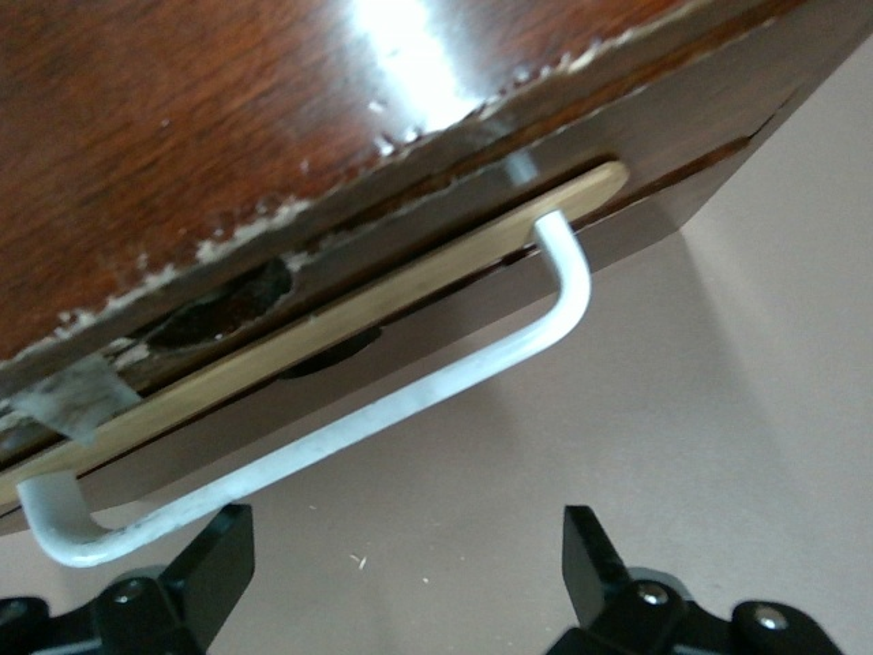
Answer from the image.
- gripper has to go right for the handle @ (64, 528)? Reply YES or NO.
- NO
